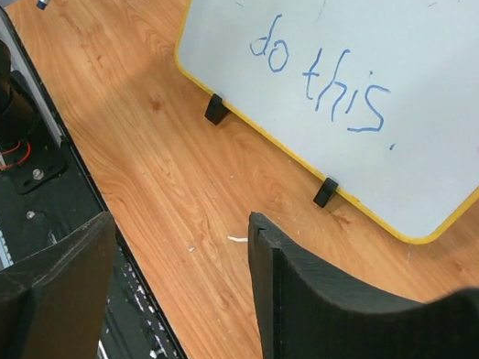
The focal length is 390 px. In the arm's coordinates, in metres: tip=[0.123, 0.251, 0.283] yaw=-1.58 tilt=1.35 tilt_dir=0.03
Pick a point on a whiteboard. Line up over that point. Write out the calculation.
Whiteboard: at (398, 59)
Spot straight below the gripper: (239, 315)
Gap right in the picture: about 0.148 m
Gap up in the picture: about 0.174 m
Picture right, in the arm's axes = (cos(yaw), sin(yaw)) = (cos(-1.58), sin(-1.58)) = (-0.009, -1.000)
Picture up, in the arm's axes = (-sin(yaw), cos(yaw)) = (1.000, -0.009)
Move = gap right * picture right + gap up * picture up = 0.148 * (-0.009, -1.000) + 0.174 * (1.000, -0.009) = (0.173, -0.150) m
New position = tip + move = (0.123, 0.251) + (0.173, -0.150) = (0.296, 0.101) m
Distance to move = sqrt(0.173^2 + (-0.150)^2) = 0.229 m
Lined up already (within 0.02 m)? 0.229 >= 0.02, so no
